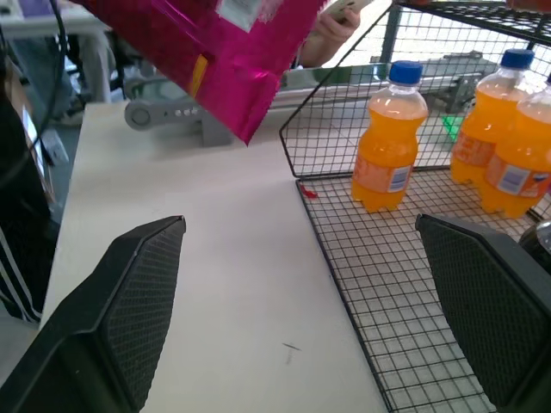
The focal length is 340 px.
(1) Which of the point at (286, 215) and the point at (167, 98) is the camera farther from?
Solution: point at (167, 98)
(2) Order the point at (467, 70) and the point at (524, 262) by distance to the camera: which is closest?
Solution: point at (524, 262)
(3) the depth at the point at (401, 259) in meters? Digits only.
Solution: 0.334
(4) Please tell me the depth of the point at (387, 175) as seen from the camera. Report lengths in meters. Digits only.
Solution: 0.349
